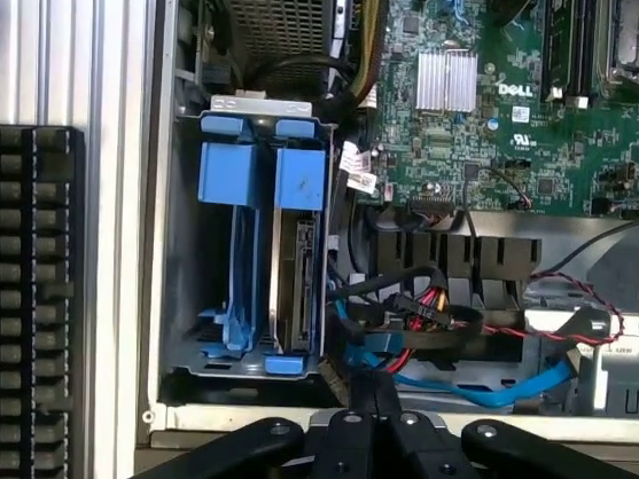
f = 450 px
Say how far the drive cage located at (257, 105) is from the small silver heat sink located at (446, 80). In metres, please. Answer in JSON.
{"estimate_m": 0.187}

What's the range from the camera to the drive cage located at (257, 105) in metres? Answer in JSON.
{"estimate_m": 0.201}

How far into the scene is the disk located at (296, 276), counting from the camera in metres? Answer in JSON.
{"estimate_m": 0.208}

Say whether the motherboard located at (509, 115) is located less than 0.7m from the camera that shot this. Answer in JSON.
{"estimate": true}

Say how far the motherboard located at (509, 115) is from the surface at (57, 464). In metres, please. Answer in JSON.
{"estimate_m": 0.427}

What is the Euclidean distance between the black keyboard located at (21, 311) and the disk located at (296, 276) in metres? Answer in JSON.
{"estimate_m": 0.242}

